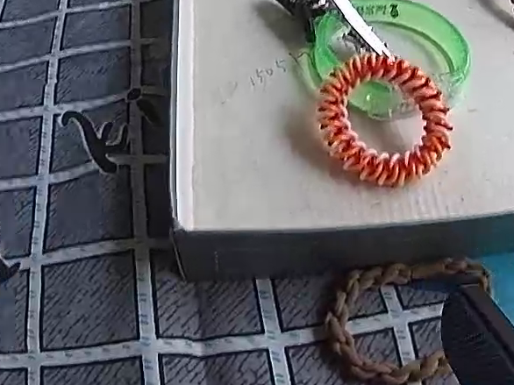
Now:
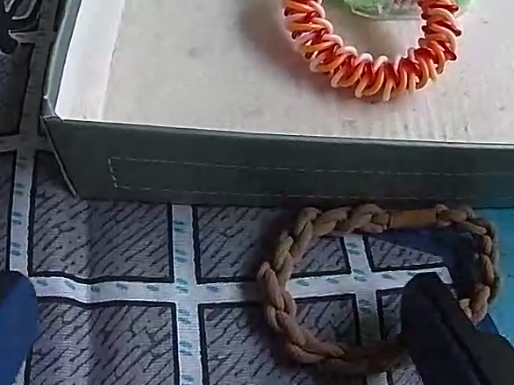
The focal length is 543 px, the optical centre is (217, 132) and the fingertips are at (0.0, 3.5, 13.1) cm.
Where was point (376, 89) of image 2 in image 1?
[394, 179]
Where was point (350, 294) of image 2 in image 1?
[389, 327]
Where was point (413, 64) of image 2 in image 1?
[419, 157]
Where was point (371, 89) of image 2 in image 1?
[390, 179]
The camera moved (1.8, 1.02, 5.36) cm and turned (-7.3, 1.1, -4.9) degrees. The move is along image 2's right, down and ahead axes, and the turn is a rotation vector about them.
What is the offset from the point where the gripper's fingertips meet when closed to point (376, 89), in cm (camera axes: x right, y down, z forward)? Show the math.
Same point in image 1: (394, 179)
Lens distortion: too large to triangulate
Estimated depth ≈ 14.6 cm
Right of the camera = (x - centre x) · depth / focal length = (376 - 217) · 14.6 / 543 = 4.3 cm
Down from the camera = (y - centre y) · depth / focal length = (89 - 132) · 14.6 / 543 = -1.2 cm
Offset = (right, down, depth) - fingertips = (4.3, -1.2, 14.6) - (0.0, 3.5, 13.1) = (4.3, -4.7, 1.5) cm
If I closed now, would that point be between the fingertips? no
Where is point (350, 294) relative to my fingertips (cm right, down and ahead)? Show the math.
Same point in image 1: (389, 327)
Lens distortion: too large to triangulate
Estimated depth ≈ 12.3 cm
Right of the camera ≈ 3.2 cm
Down from the camera ≈ 3.9 cm
Offset = (right, down, depth) - fingertips = (3.2, 3.9, 12.3) - (0.0, 3.5, 13.1) = (3.2, 0.4, -0.8) cm
If I closed now, would that point be between the fingertips? maybe
